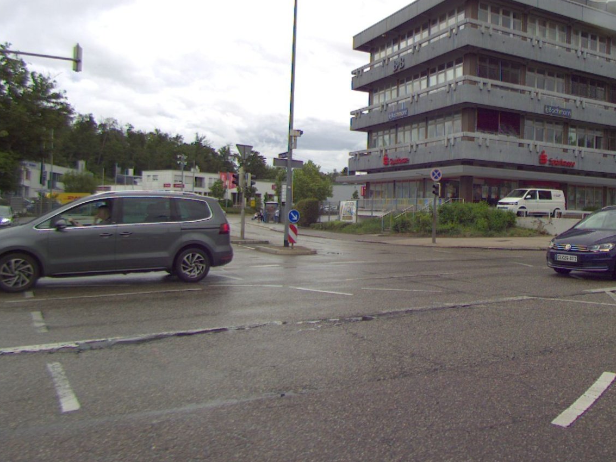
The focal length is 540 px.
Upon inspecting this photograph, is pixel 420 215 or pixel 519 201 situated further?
pixel 519 201

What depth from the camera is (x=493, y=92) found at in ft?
122

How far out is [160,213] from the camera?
35.0ft

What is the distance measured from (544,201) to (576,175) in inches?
347

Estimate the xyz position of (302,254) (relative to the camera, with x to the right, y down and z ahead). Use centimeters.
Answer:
(-12, 66, 1590)

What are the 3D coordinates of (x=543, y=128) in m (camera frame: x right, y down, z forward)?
(19.92, -8.34, 43.03)

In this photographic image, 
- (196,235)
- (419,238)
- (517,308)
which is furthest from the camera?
(419,238)

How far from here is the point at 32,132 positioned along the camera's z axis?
46630 mm

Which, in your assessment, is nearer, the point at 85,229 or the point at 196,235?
the point at 85,229

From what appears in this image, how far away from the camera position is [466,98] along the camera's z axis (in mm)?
36217

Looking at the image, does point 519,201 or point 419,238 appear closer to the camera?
point 419,238

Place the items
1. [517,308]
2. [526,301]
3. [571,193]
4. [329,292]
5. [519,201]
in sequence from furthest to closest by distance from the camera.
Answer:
[571,193] > [519,201] > [329,292] > [526,301] > [517,308]

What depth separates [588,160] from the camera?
41.3 m

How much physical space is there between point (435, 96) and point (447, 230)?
524 inches

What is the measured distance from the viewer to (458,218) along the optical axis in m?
31.5

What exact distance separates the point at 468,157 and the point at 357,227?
10.0 meters

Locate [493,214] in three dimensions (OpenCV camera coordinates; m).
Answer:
(10.53, -0.86, 29.40)

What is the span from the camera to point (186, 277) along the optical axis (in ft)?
36.5

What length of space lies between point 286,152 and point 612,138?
124 ft

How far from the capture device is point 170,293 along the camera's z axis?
35.5 feet

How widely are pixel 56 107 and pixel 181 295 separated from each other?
136 feet

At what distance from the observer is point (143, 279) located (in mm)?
10756

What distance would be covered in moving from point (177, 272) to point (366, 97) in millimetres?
42729
